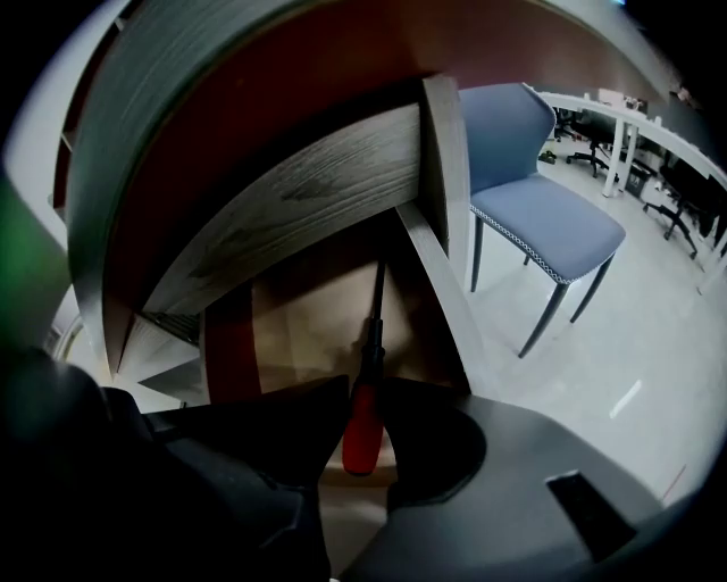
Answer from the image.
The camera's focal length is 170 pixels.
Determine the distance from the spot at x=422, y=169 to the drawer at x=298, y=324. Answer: ~14.3 centimeters
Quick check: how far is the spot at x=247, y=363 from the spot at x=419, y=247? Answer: ~18.1 centimeters
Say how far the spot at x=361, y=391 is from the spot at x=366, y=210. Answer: ~10.6 centimeters
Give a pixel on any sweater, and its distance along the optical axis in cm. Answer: sweater not found
